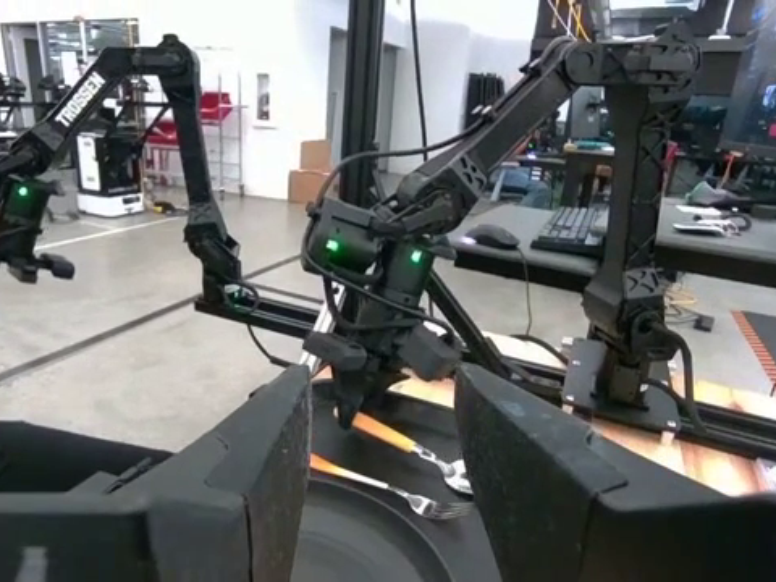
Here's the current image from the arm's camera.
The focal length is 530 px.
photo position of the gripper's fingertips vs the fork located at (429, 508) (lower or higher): Higher
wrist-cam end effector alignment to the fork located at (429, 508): Right 0.07 m / down 0.29 m
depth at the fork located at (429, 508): 0.47 m
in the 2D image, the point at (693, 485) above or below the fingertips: Below
